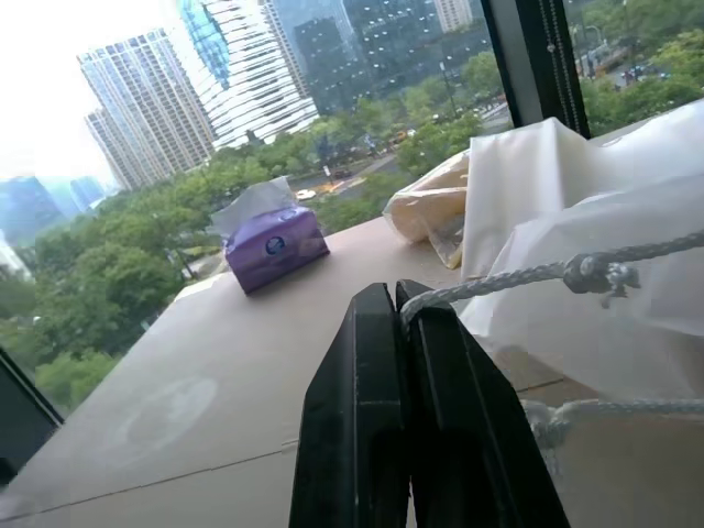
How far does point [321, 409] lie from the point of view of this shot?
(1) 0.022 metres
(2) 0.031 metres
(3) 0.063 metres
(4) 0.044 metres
3
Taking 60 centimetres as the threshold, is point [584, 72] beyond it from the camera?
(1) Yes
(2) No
1
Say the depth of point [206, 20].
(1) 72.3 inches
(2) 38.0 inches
2
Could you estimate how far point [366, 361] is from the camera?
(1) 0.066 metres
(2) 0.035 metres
1
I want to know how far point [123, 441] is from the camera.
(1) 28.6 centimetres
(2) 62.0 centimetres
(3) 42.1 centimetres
3
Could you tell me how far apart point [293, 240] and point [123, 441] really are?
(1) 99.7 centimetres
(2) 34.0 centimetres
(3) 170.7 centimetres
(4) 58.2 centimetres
2
